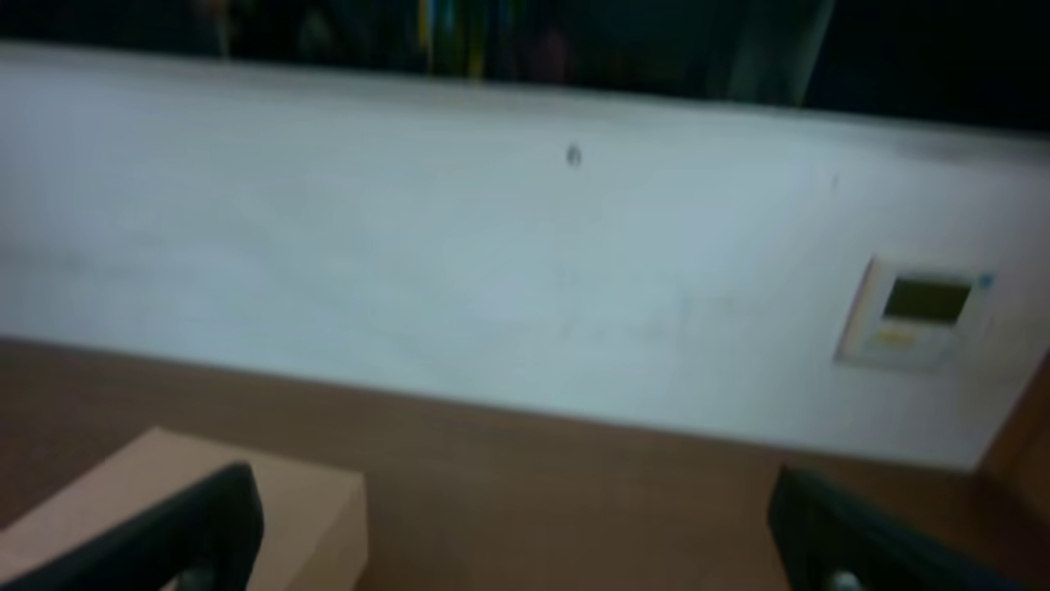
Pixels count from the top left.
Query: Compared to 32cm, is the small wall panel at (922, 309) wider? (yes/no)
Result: No.
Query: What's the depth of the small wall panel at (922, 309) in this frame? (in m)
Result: 0.583
